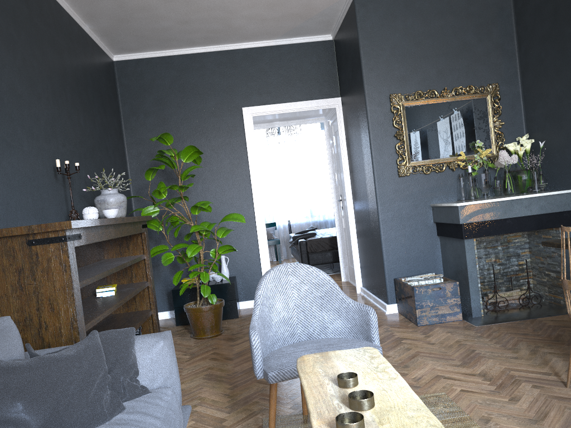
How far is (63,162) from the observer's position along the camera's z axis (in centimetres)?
366

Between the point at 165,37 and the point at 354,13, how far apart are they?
196 cm

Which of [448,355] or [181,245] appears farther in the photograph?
[181,245]

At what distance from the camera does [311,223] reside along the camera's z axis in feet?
33.8

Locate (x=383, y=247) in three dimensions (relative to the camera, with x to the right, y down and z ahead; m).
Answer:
(0.92, 0.24, 4.63)

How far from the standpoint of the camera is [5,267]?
2.40 metres

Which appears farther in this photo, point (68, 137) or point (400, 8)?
point (400, 8)

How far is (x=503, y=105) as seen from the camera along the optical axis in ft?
15.3

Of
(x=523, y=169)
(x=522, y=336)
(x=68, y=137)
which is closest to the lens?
(x=522, y=336)

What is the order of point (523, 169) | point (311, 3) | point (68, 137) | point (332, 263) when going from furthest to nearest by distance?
point (332, 263), point (311, 3), point (523, 169), point (68, 137)

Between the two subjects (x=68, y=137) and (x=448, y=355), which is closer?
(x=448, y=355)

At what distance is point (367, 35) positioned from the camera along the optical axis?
4569 millimetres

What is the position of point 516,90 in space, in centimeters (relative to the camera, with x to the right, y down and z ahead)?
(218, -124, 468)

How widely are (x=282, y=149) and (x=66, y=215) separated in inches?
275

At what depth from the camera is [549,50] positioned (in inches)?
165

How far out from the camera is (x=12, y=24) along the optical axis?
3.08 meters

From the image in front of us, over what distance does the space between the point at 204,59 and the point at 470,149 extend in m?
3.04

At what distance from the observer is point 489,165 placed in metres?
4.56

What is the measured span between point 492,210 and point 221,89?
10.5 ft

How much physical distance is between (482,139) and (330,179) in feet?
7.81

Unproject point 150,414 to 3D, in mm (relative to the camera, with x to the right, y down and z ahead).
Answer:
(-513, 733, 1877)

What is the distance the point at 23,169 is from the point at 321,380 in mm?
2352

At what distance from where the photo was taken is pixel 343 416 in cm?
126
